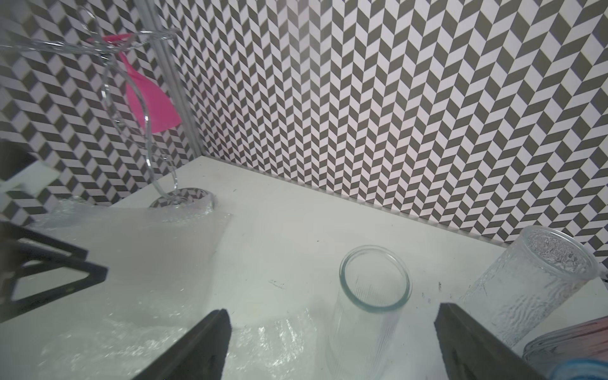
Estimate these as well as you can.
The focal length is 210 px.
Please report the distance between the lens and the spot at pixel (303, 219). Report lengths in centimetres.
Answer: about 53.3cm
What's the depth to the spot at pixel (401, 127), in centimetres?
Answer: about 45.7cm
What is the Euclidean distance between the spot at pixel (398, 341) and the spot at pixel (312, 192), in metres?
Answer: about 0.373m
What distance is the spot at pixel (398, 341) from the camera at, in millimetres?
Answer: about 325mm
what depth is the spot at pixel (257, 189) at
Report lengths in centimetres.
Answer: about 61.2cm
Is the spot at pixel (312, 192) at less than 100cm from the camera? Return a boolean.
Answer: true
